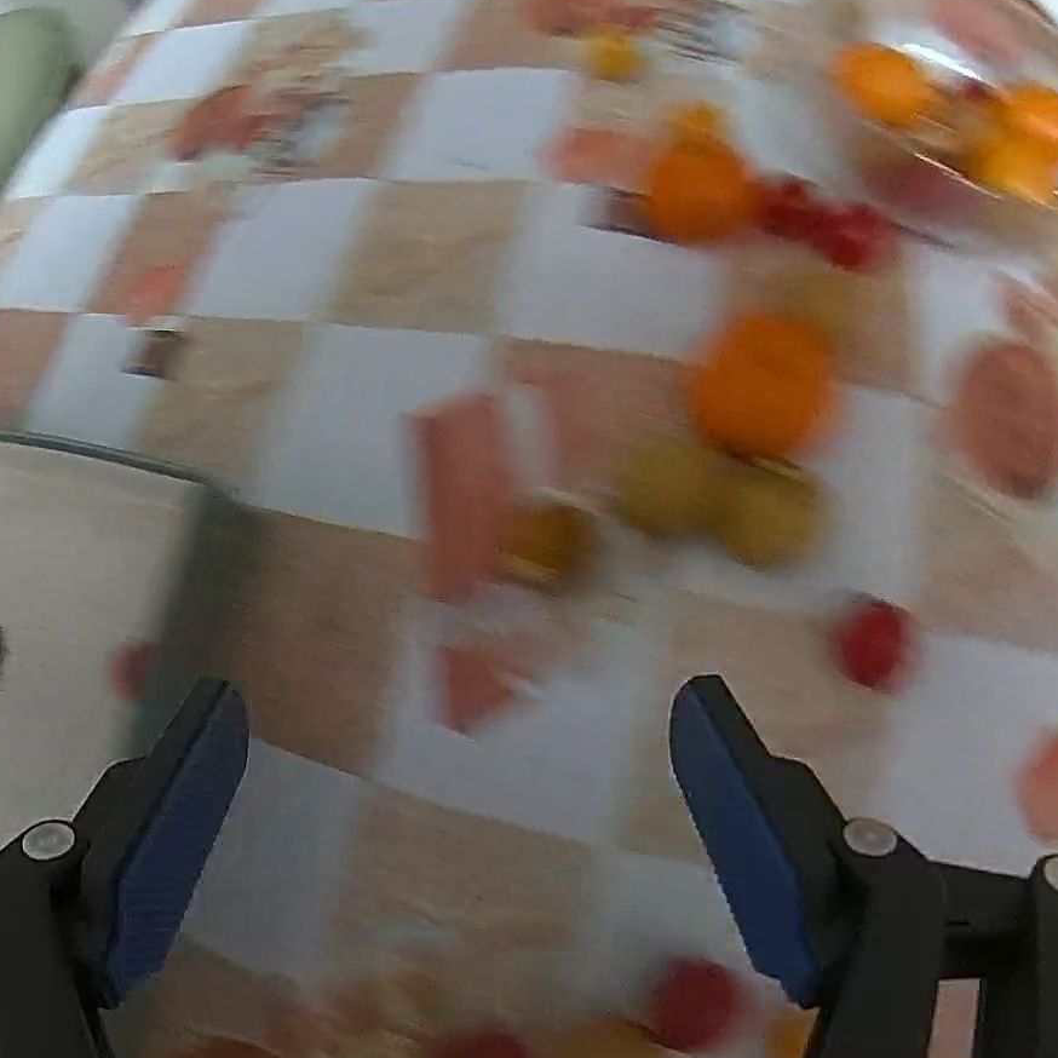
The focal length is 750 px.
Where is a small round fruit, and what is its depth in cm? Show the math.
Pixel: (666, 478)
Endpoints: (654, 535), (681, 438)
Apparent size = sqrt((681 - 654)^2 + (535 - 438)^2) = 101 px
True size: about 2.4 cm
Distance = focal length * true size / apparent size = 750 * 2.4 / 101 = 17.8 cm
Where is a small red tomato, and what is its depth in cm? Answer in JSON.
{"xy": [693, 1004], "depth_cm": 14.2}
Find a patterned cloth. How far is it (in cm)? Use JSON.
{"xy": [356, 309], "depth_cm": 24.1}
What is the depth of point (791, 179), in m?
0.196
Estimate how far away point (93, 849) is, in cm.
7.2
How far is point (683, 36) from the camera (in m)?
0.253
